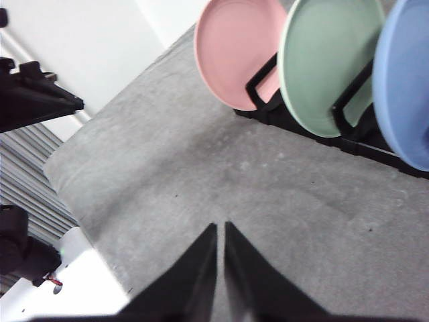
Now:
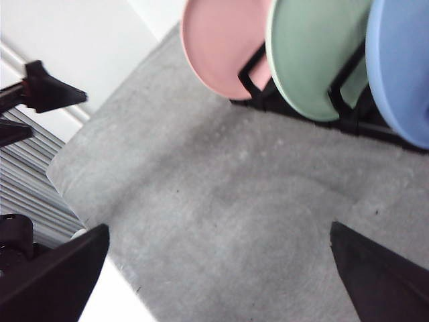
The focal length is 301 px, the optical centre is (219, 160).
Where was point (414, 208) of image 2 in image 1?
[407, 229]
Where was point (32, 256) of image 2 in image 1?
[25, 249]
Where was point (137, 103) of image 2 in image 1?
[141, 107]
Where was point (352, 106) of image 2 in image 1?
[354, 126]
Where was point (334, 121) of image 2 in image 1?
[334, 138]
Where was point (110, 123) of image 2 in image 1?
[113, 124]
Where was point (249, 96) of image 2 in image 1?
[253, 108]
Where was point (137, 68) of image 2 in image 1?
[143, 72]
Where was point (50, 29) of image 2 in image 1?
[60, 27]
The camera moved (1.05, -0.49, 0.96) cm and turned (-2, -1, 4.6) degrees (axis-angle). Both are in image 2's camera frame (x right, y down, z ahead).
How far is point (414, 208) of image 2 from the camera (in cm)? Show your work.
In image 1: (407, 229)
Lens distortion: small
Corrected for the turn = (407, 229) rotated by (2, 1, -4.6) degrees = (418, 203)
Shift in y = 203 - 208 = -5 px, too small to triangulate
Depth by eye ~ 31.4 cm
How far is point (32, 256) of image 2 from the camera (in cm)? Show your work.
In image 1: (25, 249)
Lens distortion: small
Corrected for the turn = (25, 249) rotated by (2, 1, -4.6) degrees = (41, 251)
Shift in x = 41 - 32 = 9 px, too small to triangulate
Depth by eye ~ 48.7 cm
